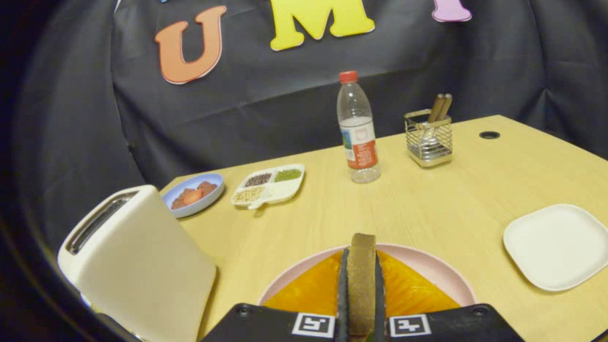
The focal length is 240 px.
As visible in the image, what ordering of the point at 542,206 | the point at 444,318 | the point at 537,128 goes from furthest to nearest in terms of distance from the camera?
the point at 537,128, the point at 542,206, the point at 444,318

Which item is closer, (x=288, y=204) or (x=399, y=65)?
(x=288, y=204)

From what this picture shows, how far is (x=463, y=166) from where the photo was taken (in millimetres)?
396

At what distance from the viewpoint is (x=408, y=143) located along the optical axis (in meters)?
0.49

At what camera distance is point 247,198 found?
0.48 meters

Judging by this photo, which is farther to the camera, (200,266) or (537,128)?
(537,128)

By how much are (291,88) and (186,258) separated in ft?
2.16

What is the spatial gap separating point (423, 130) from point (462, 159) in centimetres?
12.9

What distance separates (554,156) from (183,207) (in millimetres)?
844

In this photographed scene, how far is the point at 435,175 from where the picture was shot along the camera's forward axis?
401mm

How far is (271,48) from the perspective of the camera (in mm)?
687

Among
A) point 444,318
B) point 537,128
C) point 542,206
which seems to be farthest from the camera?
point 537,128

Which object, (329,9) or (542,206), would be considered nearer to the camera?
(542,206)

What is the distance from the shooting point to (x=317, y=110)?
2.475 feet

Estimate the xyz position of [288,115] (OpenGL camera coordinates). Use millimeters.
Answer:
(-55, 207, -768)

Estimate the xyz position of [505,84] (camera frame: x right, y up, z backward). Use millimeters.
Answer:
(743, 373, -593)

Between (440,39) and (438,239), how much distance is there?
2.519 feet

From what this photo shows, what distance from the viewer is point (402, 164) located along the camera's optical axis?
48.5cm

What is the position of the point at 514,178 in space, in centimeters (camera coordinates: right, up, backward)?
(35.9, -2.7, -29.2)

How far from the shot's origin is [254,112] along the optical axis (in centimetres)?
77.3

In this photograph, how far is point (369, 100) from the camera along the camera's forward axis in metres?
0.72

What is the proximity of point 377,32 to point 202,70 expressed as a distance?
2.072 feet

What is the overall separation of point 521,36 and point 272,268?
1.15m
